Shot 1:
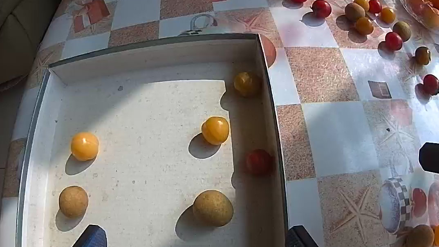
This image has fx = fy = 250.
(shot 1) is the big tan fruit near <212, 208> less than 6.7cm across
Yes.
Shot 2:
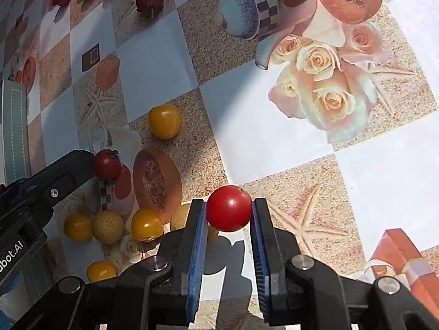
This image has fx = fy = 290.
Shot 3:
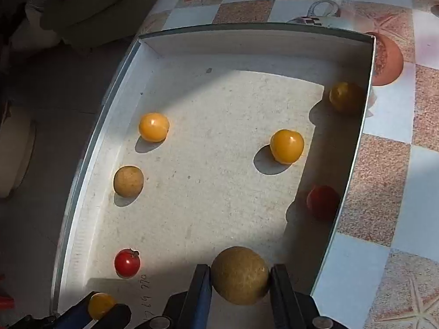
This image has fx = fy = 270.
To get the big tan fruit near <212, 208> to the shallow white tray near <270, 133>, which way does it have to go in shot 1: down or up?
up
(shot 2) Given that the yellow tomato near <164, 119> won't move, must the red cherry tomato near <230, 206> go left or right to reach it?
left
